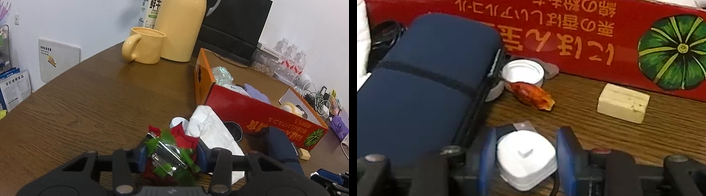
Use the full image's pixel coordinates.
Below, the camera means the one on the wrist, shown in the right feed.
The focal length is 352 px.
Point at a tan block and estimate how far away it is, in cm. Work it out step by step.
Pixel: (622, 103)
Endpoints: (599, 96), (646, 110)
Span in the image = sqrt((646 - 599)^2 + (110 - 96)^2) = 49 px
Physical span: about 3.2 cm
Distance = focal length * physical span / span in the image = 352 * 3.2 / 49 = 23.0 cm
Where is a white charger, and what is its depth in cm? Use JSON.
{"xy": [525, 158], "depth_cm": 13.4}
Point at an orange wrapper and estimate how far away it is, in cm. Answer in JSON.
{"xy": [532, 95], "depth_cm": 22.8}
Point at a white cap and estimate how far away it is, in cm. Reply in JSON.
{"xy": [523, 72], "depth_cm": 25.2}
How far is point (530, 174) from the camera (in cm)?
13.1
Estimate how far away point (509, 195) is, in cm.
17.0
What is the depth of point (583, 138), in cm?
20.8
